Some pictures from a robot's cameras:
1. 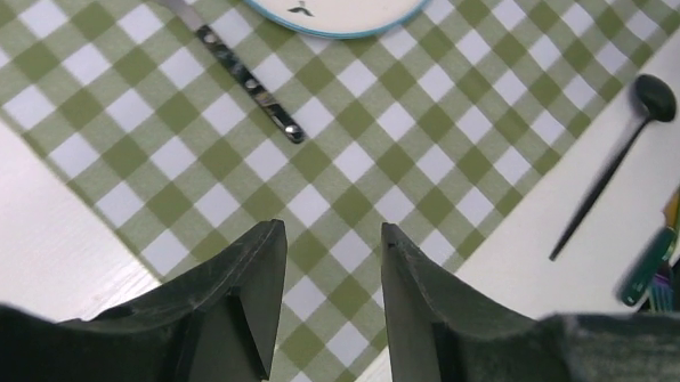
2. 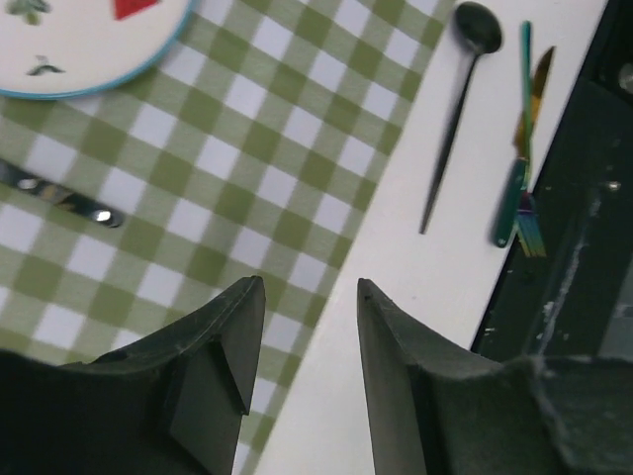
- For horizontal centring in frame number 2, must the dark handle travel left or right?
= left
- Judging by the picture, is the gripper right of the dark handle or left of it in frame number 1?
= right
